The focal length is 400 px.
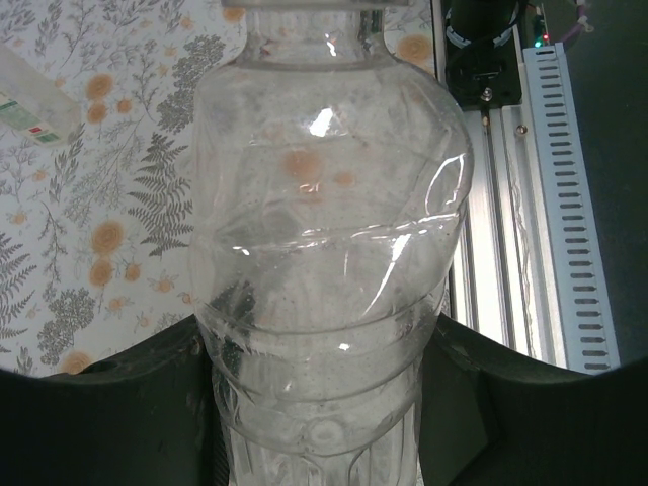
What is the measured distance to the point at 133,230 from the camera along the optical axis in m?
0.447

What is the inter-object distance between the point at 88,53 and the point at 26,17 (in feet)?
0.478

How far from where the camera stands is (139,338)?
408mm

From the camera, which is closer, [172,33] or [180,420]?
[180,420]

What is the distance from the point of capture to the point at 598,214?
14.26 inches

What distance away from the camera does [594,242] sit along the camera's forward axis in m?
0.356

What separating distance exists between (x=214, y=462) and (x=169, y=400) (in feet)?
0.133

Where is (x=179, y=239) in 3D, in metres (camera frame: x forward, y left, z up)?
(0.432, 0.153, 0.005)

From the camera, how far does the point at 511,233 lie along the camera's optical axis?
1.219ft

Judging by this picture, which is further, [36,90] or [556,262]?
[36,90]

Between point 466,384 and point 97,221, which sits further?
point 97,221

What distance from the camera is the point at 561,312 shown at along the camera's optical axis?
1.133ft

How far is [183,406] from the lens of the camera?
82 mm

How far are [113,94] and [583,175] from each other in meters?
0.551

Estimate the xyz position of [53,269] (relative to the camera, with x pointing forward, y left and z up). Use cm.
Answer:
(45.1, 30.6, -3.0)

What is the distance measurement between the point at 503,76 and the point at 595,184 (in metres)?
0.142

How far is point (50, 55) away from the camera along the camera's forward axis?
0.553 meters
